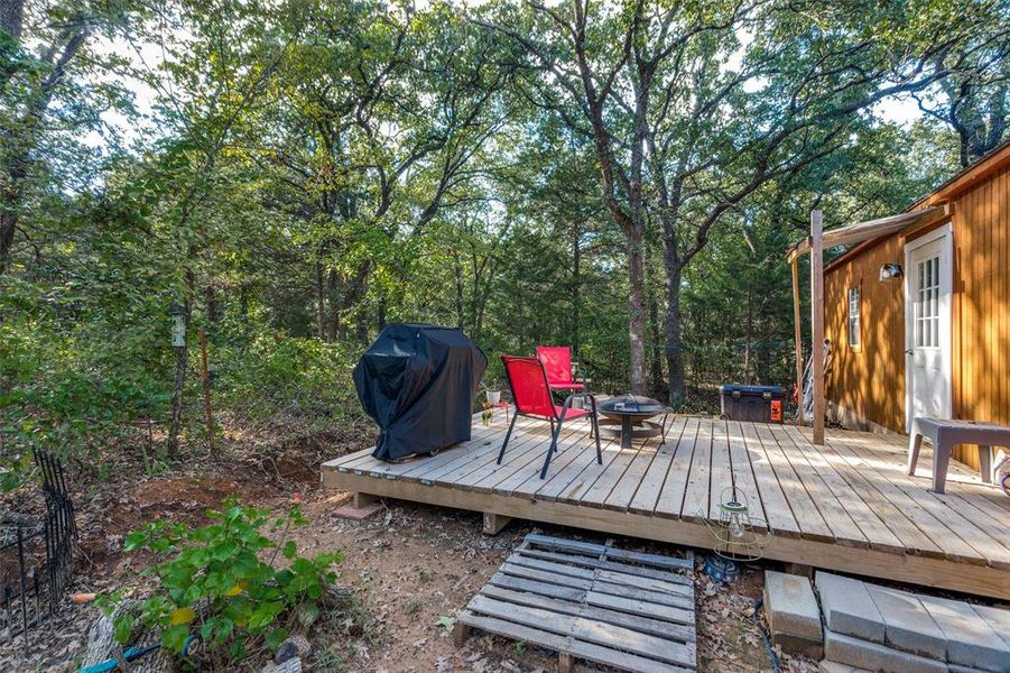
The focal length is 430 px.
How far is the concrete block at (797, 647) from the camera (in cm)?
183.6
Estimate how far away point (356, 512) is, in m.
3.28
